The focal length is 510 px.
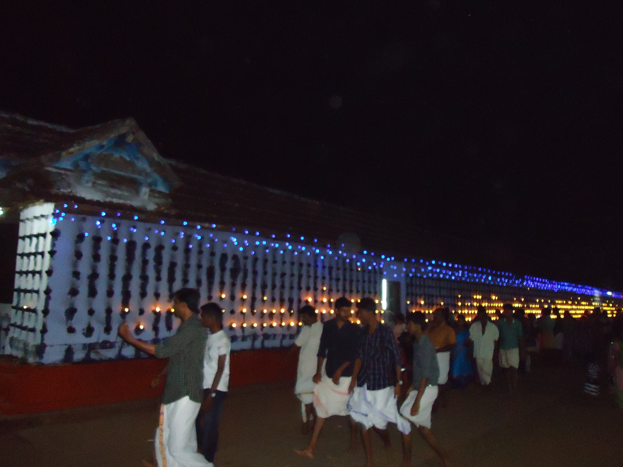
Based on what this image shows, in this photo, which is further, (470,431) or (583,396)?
(583,396)

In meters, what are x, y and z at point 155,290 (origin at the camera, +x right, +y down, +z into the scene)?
(-2.77, 1.02, 8.99)

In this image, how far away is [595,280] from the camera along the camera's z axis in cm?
3351

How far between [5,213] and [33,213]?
0.62m

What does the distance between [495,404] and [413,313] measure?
463cm

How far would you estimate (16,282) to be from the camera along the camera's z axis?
8551 millimetres

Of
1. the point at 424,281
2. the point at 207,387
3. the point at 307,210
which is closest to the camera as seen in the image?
the point at 207,387

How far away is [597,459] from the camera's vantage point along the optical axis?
6549 mm

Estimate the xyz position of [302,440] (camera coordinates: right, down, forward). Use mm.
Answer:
(-122, 2831, 6909)

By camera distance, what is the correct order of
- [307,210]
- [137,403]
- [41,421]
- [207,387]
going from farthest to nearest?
[307,210] → [137,403] → [41,421] → [207,387]

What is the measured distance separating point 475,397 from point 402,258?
4966mm

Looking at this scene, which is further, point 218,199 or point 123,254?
point 218,199

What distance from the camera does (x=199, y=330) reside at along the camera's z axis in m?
4.67

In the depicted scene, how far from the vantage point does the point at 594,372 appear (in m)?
10.9

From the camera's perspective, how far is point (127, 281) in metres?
8.59

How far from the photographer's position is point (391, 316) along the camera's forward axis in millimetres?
11290

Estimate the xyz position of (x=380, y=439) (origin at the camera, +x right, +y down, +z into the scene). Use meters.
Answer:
(0.99, 2.96, 7.27)

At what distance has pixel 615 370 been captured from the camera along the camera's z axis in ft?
32.8

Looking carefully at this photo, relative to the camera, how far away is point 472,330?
35.6 ft

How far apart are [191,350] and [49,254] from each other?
4.41 metres

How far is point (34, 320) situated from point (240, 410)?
11.7 feet

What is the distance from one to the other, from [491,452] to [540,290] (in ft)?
68.1
